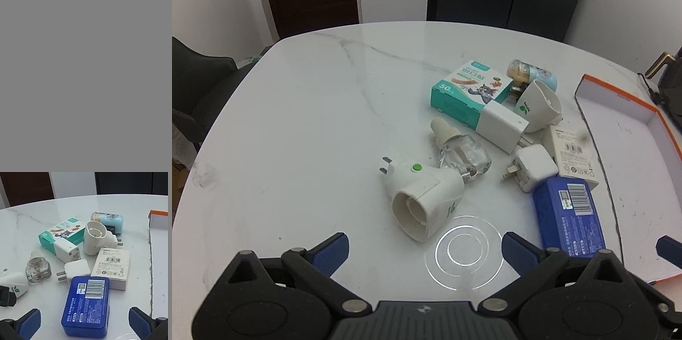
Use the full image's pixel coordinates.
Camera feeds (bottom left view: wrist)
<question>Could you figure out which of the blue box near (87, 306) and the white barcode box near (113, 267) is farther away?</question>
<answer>white barcode box</answer>
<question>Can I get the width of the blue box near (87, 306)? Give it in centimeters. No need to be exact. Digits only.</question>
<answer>6</answer>
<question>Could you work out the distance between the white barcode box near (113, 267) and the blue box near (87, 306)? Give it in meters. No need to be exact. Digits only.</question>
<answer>0.09</answer>
